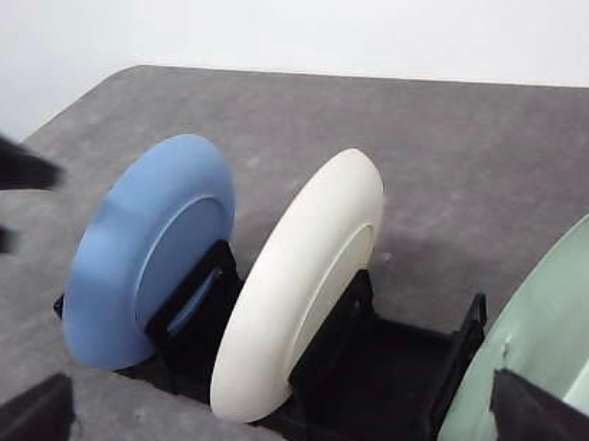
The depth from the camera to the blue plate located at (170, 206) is 45.8 centimetres.
